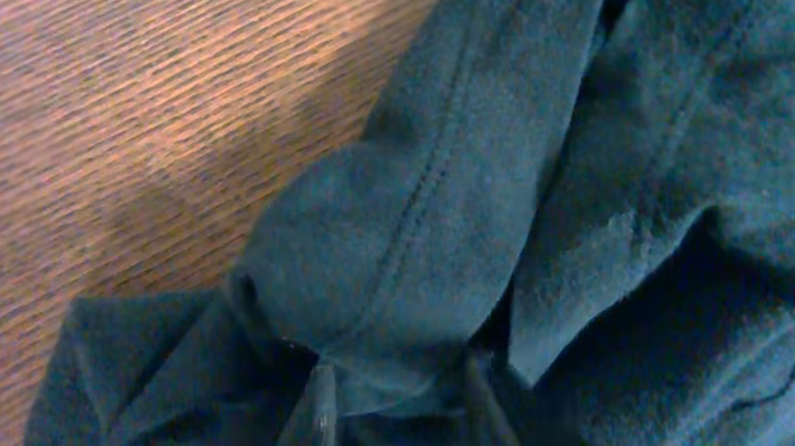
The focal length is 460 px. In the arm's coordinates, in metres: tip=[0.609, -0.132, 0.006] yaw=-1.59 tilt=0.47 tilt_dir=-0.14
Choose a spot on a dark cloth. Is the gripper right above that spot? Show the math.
Dark cloth: at (416, 223)
Spot straight below the gripper: (399, 355)
Error right in the image: about 0.002 m
Error up in the image: about 0.028 m
Image right, in the arm's axes = (cos(yaw), sin(yaw)) = (cos(-1.59), sin(-1.59)) = (-0.019, -1.000)
Image up, in the arm's axes = (-sin(yaw), cos(yaw)) = (1.000, -0.019)
Move = error right * image right + error up * image up = 0.002 * (-0.019, -1.000) + 0.028 * (1.000, -0.019) = (0.028, -0.003) m
New position = tip + move = (0.609, -0.132) + (0.028, -0.003) = (0.637, -0.135) m
Distance to move = sqrt(0.028^2 + (-0.003)^2) = 0.028 m
Lined up (within 0.02 m)? 0.028 >= 0.02, so no
